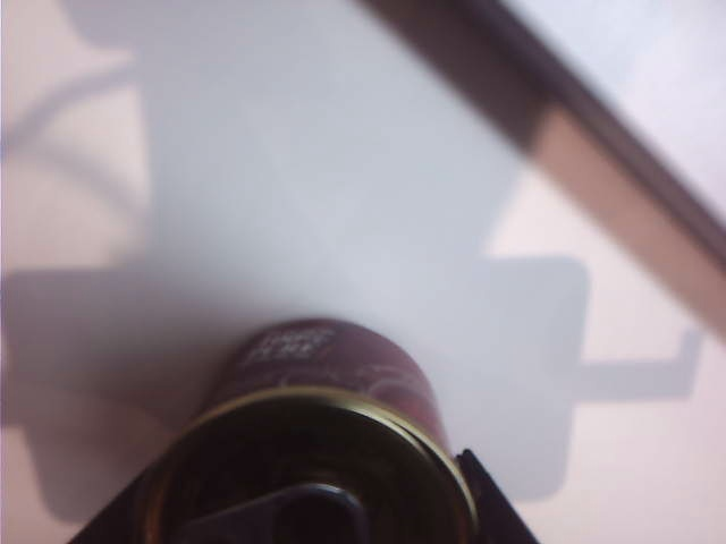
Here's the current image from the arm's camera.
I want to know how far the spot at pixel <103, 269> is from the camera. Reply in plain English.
Looks like 10.7 cm.
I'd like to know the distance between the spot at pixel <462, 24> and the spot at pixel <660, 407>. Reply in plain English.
Just about 9.8 cm.
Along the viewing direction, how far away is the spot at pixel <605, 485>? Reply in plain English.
About 13.0 cm.
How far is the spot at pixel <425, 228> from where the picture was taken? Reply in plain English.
It's 10.8 cm away.
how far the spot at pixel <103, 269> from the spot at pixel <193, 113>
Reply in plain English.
Best guess: 3.7 cm.
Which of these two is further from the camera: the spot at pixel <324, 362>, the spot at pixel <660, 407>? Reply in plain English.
It would be the spot at pixel <660, 407>.
